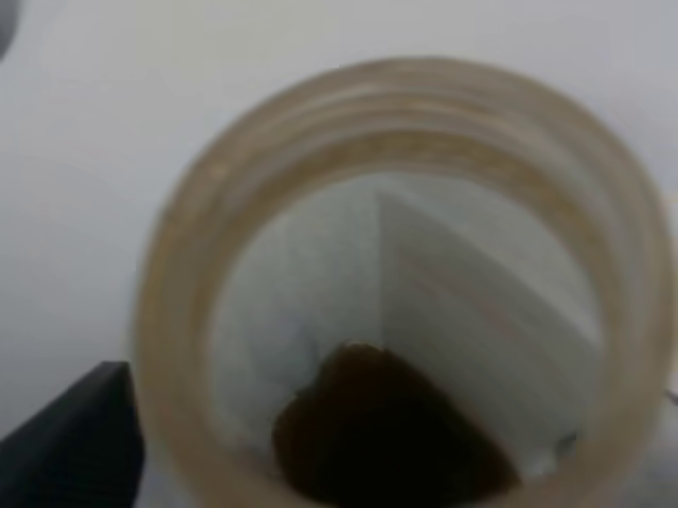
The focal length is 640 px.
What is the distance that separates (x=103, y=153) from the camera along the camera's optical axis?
233 millimetres

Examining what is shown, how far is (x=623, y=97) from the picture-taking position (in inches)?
8.80

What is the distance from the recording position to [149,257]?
0.686 feet

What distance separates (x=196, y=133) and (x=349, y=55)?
0.07m

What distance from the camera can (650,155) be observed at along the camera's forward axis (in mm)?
212

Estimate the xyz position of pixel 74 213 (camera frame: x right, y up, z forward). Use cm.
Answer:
(-9.0, 1.5, 22.0)

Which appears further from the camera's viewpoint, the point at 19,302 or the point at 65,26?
the point at 65,26

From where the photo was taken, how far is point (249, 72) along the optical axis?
9.77 inches

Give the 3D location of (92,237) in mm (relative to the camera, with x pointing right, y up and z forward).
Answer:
(-81, 7, 214)

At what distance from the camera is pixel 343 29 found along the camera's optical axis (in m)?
0.26

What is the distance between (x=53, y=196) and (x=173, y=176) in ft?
0.14

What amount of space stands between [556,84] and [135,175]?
15.4cm

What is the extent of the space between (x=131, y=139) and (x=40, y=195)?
0.122 ft

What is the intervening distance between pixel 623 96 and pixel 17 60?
0.23 meters

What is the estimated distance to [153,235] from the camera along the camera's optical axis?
8.38 inches

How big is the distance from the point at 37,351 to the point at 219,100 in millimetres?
110

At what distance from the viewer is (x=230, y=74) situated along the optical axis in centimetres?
24.9

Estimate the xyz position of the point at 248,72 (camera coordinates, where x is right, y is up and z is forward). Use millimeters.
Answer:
(-34, 72, 248)

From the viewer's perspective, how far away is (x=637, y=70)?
0.23 meters
